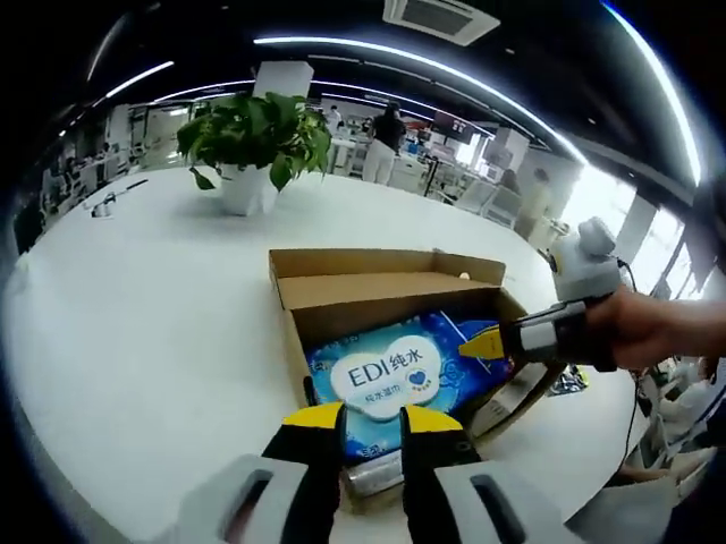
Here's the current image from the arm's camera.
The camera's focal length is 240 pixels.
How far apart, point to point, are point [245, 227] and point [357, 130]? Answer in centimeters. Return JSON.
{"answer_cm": 538.7}
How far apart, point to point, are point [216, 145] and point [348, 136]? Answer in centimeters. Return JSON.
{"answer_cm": 504.5}
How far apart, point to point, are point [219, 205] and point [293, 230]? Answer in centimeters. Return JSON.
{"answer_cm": 24.8}
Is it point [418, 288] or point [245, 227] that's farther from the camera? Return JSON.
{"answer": "point [245, 227]"}
